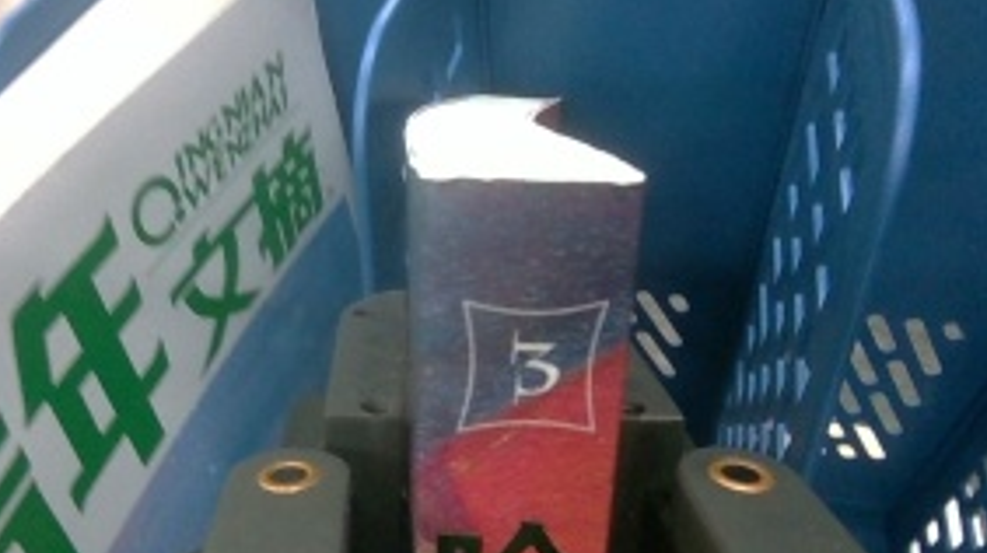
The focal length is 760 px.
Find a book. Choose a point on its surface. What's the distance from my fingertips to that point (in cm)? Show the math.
Where the fingertips would meet: at (458, 345), depth: about 11.2 cm
Book: at (516, 519), depth: about 6.8 cm
Ahead = object depth - fingertip depth = 6.8 - 11.2 = -4.4 cm
Right of the fingertips: about 0.2 cm
Down from the fingertips: about 1.3 cm
Total distance = sqrt(ahead^2 + right^2 + down^2) = sqrt((-4.4)^2 + 0.2^2 + 1.3^2) = 4.6 cm
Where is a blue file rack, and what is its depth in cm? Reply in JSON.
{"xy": [845, 47], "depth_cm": 14.8}
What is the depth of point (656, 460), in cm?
7.6
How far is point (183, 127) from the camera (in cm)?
16.8
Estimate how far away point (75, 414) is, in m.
0.152
